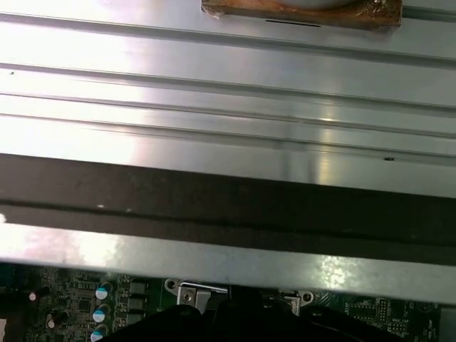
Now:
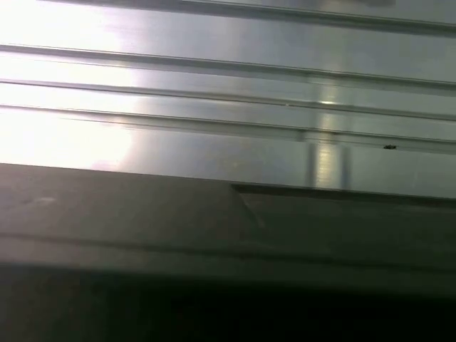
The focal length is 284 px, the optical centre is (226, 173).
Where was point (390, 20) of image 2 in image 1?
[387, 53]
